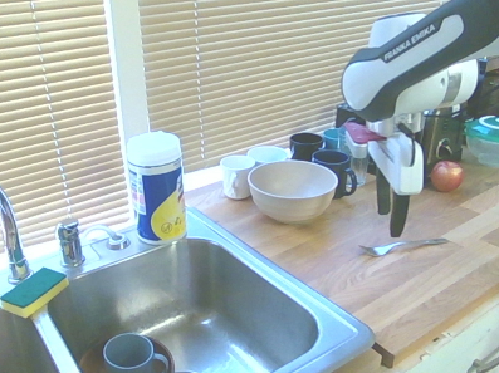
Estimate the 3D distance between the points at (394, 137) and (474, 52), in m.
0.26
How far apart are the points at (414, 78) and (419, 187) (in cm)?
21.8
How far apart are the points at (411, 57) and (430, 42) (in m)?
0.03
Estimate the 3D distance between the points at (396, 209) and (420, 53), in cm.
31.3
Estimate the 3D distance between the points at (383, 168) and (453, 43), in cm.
32.5
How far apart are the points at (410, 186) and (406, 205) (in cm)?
6.6
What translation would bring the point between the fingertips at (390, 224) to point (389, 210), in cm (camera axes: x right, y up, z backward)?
1.2, 2.1, -3.4
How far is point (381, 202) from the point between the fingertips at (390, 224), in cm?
4.6
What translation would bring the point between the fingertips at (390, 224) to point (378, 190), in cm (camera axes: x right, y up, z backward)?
-1.0, 5.7, -2.3
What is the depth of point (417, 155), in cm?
71.3
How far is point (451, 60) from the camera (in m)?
0.52
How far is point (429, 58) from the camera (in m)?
0.54
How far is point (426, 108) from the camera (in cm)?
66.3
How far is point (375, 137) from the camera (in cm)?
79.7
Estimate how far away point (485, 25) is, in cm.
47.5
